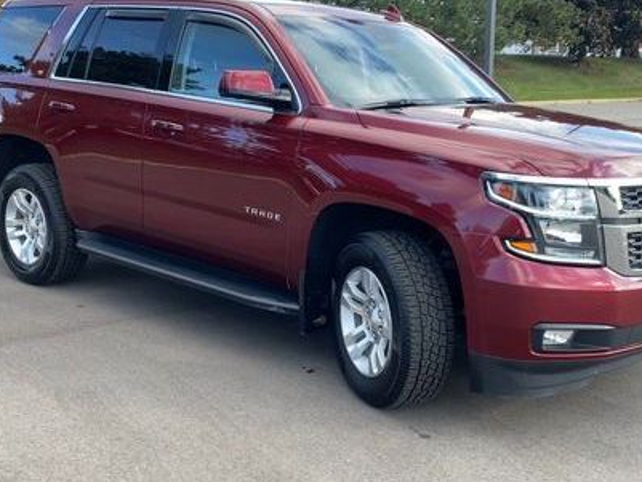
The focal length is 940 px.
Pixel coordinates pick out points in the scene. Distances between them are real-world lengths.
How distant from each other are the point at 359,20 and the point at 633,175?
2.38 metres

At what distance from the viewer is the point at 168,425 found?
4.39 metres

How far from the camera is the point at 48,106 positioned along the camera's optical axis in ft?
21.4

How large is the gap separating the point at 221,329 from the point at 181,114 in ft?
4.43

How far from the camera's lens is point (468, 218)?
4.07 metres

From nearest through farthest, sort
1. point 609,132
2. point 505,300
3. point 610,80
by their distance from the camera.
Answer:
point 505,300, point 609,132, point 610,80

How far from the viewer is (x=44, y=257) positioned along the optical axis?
21.9 ft

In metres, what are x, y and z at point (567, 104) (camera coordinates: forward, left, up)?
(31.00, -8.24, 4.55)

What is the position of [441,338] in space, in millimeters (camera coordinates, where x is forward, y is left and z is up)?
(4301, -552, -449)

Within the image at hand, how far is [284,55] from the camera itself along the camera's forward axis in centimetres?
513

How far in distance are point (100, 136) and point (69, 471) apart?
9.12 ft

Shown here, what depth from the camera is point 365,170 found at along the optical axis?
451 centimetres

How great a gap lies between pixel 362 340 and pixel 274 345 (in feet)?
3.54

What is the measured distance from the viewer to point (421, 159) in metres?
4.30

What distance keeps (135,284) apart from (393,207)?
10.2ft

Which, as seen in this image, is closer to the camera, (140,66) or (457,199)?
(457,199)

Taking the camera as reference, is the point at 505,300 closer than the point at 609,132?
Yes

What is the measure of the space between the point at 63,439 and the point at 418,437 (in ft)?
5.19

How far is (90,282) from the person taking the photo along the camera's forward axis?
6998mm

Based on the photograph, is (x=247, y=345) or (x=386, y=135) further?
(x=247, y=345)

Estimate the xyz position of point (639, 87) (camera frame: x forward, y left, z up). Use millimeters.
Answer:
(44001, -15189, 7333)

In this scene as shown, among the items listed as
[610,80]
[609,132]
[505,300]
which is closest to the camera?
[505,300]

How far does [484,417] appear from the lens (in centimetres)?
455
